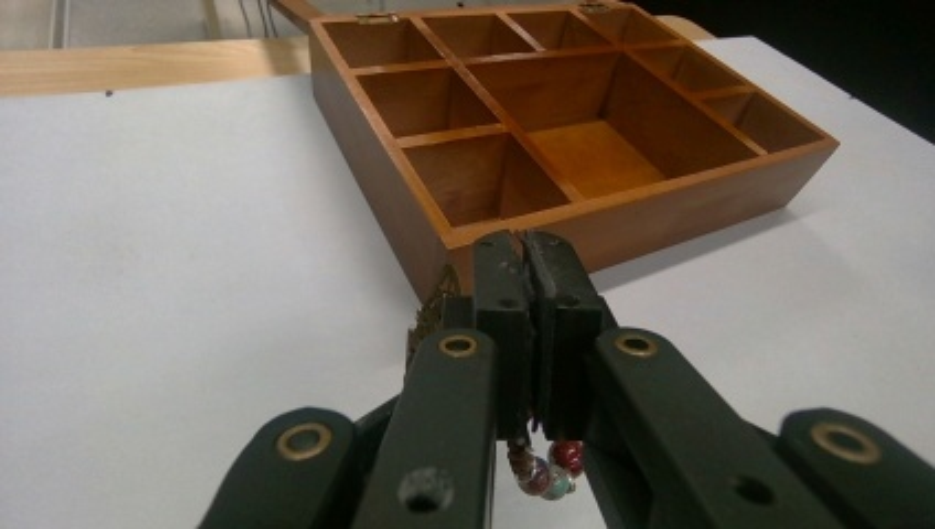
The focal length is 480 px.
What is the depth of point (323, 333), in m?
0.200
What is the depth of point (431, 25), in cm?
30.9
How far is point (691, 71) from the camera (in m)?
0.342
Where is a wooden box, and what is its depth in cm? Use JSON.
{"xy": [550, 117], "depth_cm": 32.9}
